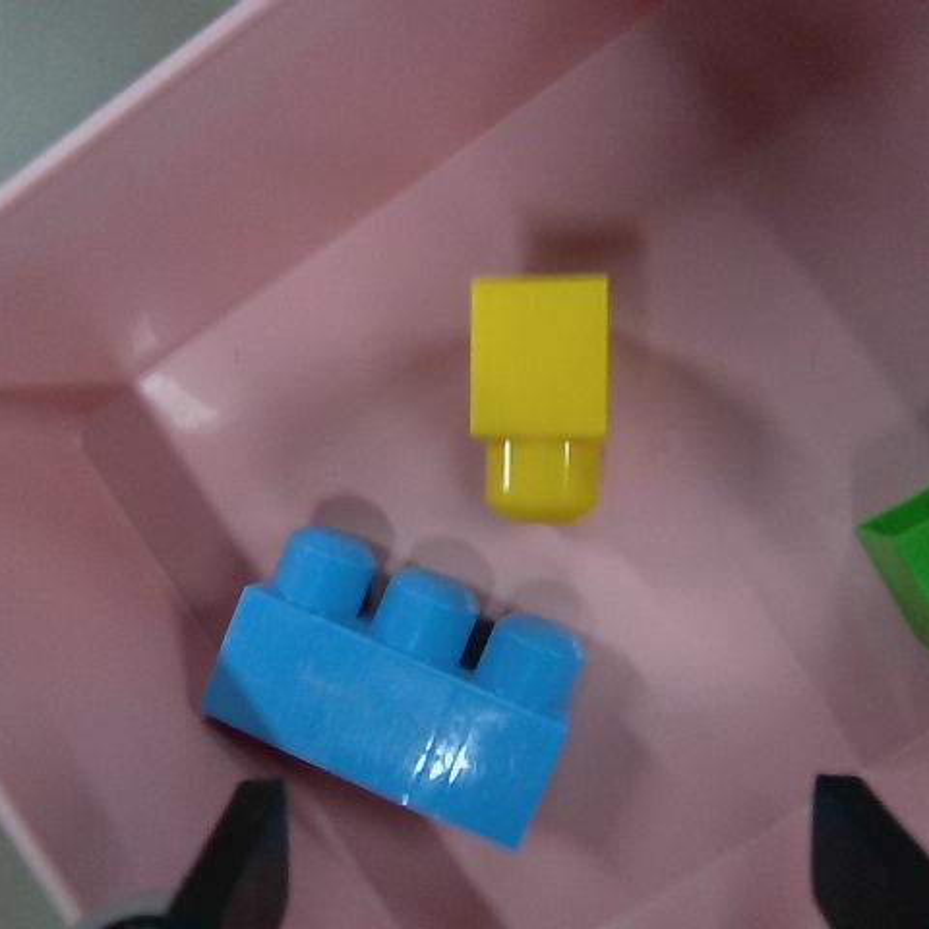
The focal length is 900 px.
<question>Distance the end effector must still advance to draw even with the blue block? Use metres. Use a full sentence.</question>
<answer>Moving straight along its axis, the tool tip reaches the level of the blue block after 0.081 meters.</answer>
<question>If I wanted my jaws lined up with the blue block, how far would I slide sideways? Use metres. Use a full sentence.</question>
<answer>The arm's lateral step to align the jaws with the blue block is 0.044 meters left.</answer>
